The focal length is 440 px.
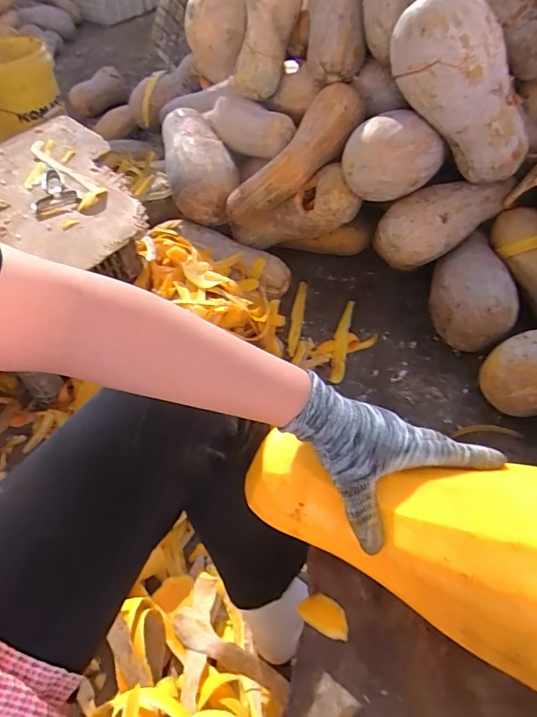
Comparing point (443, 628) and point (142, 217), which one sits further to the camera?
point (142, 217)

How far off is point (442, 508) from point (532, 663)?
11.2 cm

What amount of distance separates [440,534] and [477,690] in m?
0.160

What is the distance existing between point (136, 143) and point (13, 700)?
4.590ft

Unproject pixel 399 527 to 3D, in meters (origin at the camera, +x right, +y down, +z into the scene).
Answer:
(0.105, 0.135, 0.353)

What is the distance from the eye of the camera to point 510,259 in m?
0.920

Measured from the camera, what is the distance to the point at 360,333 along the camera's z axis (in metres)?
1.000

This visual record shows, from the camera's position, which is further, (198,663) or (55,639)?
(198,663)

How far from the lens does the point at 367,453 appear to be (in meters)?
0.362

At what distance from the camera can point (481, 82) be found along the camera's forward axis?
76.0cm

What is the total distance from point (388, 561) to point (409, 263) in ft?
2.324

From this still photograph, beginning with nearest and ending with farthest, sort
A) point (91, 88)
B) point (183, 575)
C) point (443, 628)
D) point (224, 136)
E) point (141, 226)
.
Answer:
1. point (443, 628)
2. point (183, 575)
3. point (141, 226)
4. point (224, 136)
5. point (91, 88)

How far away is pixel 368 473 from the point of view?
1.186 feet

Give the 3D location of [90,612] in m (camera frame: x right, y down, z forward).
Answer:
(-0.165, 0.235, 0.409)

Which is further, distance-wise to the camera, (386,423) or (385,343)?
(385,343)

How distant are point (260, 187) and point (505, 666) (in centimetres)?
87.2

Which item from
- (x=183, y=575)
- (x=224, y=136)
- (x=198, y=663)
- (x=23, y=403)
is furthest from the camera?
(x=224, y=136)

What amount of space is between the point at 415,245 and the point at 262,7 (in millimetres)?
613

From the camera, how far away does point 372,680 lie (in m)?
0.383

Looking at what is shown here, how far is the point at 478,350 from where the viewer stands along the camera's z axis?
90.1cm

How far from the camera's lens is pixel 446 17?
2.318 feet

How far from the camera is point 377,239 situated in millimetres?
947

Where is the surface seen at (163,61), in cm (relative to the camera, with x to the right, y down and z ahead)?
(-47.4, -133.6, 198.7)
